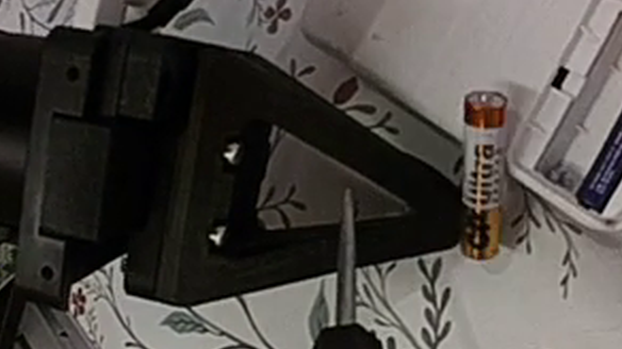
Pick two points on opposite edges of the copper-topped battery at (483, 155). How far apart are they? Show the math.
Physical size ≈ 4.3 cm
Edges: (480, 258), (485, 92)
Size in the image = √((485 − 480)² + (258 − 92)²) = 166 px
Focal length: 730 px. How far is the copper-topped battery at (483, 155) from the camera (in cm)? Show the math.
Depth = focal length × physical size / size in the image = 730 × 4.3 / 166 = 18.9 cm
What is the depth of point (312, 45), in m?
0.257
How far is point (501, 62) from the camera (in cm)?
18.2
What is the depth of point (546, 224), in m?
0.183
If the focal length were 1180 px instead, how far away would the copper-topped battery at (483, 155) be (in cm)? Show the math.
Depth = focal length × physical size / size in the image = 1180 × 4.3 / 166 = 30.6 cm
